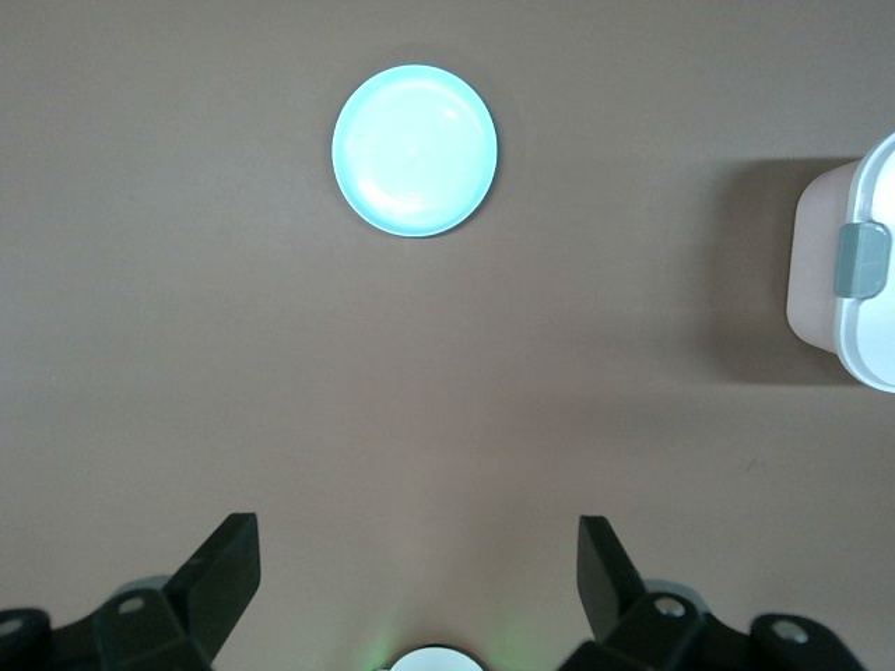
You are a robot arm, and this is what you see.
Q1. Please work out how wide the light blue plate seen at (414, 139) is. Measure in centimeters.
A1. About 18.6 cm.

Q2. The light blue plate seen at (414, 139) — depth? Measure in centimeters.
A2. About 61.2 cm.

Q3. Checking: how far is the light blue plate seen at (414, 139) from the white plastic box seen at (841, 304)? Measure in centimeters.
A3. About 45.7 cm.

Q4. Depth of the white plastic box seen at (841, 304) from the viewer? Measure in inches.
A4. About 19.0 in.

